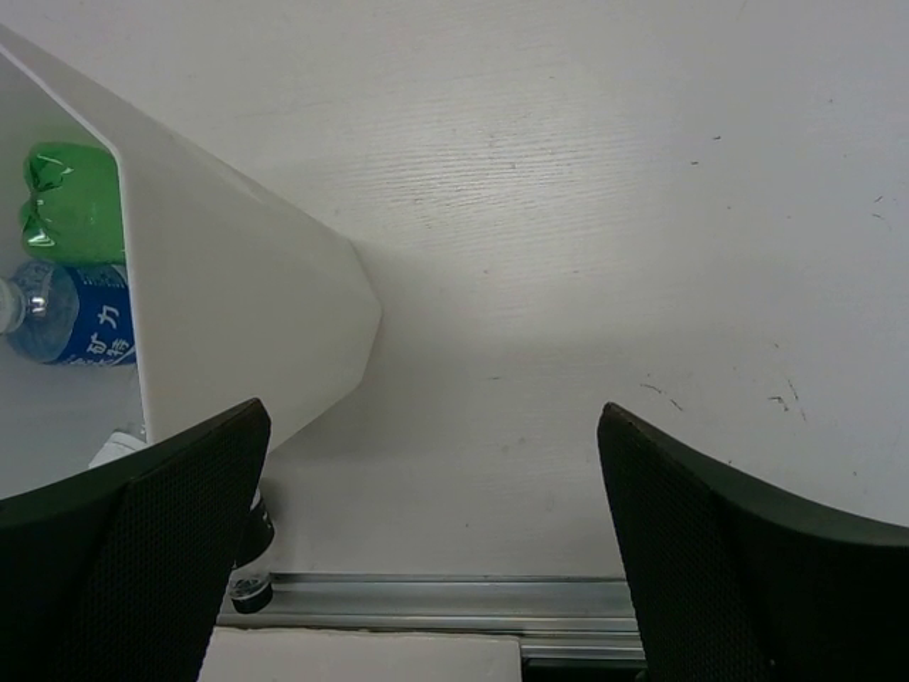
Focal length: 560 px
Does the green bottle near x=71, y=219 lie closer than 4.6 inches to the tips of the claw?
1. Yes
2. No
2
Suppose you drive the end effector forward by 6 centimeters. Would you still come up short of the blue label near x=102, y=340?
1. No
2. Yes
2
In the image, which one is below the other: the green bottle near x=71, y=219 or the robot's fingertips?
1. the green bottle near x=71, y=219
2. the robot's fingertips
2
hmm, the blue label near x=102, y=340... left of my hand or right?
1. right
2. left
2
